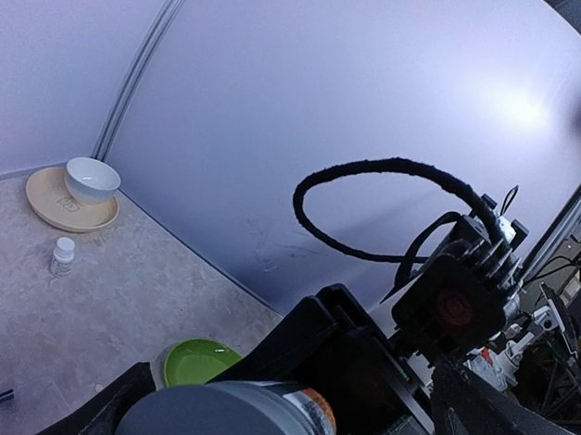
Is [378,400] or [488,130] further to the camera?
[488,130]

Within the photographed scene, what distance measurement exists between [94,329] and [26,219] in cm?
24.6

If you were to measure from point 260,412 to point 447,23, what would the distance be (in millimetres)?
719

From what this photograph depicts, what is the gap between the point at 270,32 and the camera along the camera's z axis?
620 mm

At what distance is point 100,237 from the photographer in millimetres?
540

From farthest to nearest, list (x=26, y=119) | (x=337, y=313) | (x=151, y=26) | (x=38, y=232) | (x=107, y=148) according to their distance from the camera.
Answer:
(x=107, y=148) > (x=151, y=26) > (x=26, y=119) > (x=38, y=232) > (x=337, y=313)

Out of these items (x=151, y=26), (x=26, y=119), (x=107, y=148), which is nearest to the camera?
(x=26, y=119)

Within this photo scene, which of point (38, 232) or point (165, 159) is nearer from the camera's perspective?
point (38, 232)

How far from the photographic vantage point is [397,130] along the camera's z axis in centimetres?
61.4

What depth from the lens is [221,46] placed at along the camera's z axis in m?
0.649

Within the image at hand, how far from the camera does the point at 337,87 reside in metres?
0.620

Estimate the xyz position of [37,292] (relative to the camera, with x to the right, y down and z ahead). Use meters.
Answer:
(-0.362, 0.106, 0.362)

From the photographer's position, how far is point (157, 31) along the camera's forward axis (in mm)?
653

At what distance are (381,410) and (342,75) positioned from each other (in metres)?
0.615

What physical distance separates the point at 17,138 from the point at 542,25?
1124mm

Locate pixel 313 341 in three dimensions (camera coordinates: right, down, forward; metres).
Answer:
(0.011, 0.057, 0.143)

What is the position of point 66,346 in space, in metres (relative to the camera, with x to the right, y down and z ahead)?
(-0.291, 0.167, 0.333)

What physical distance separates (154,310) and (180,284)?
0.097m

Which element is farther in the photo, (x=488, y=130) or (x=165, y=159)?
(x=165, y=159)

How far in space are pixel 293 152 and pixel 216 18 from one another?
1.191 feet

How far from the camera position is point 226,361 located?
47.6 centimetres

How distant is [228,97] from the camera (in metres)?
0.676

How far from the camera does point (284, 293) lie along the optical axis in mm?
761
